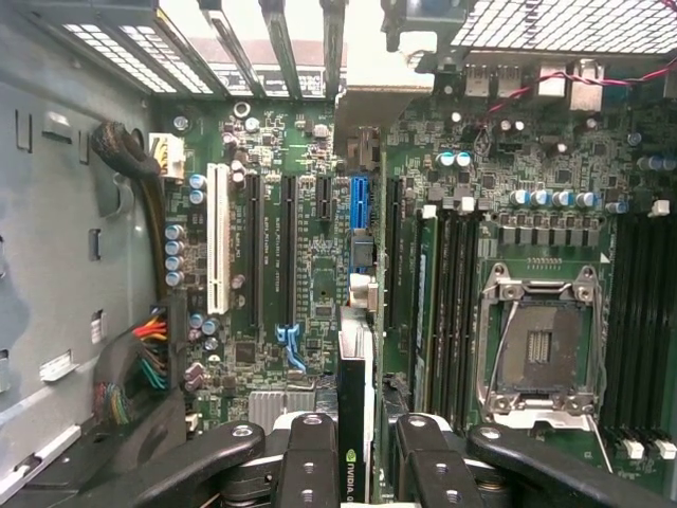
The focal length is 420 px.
> Tell me the distance between the camera and the open CPU socket at 541,354. (Unit: mm) No need to be exact.
259mm
> Find the distance between the surface at 403,323 and the camera. (Unit: mm) No need to be exact.
256mm
> Need depth of the surface at 652,363 from the camera. (Unit: mm) No need to be exact.
261mm
> Depth estimate for the surface at 98,120, please. (Unit: mm) No need to be exact.
190mm
